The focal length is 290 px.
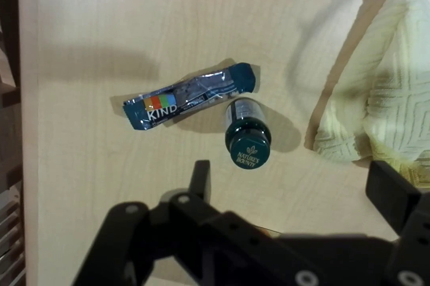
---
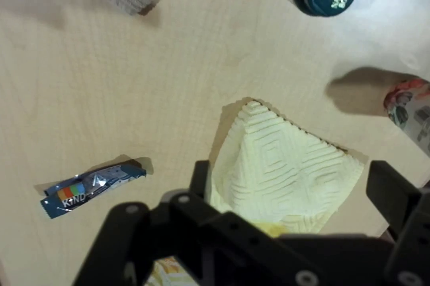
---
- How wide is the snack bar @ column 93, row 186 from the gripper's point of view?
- Just about 4.0 cm.
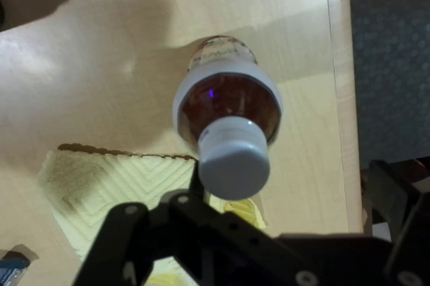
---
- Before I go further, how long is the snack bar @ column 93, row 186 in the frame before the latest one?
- Around 14.9 cm, longest side.
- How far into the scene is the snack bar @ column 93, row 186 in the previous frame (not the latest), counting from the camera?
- The depth is 43.8 cm.
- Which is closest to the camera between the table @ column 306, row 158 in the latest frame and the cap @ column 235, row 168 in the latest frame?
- Pretty sure it's the cap.
